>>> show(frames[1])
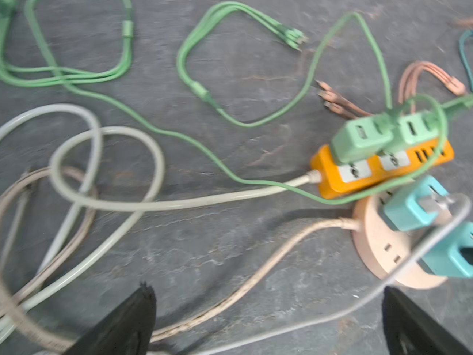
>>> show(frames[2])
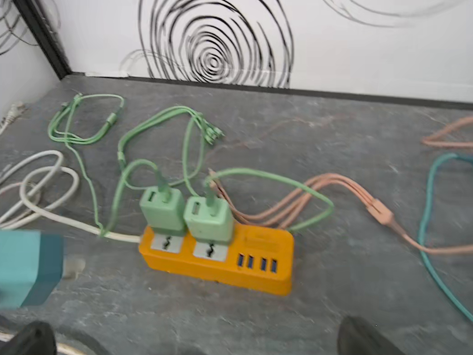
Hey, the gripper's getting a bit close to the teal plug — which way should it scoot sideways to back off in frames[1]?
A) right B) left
B) left
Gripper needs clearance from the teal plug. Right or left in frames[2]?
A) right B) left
A) right
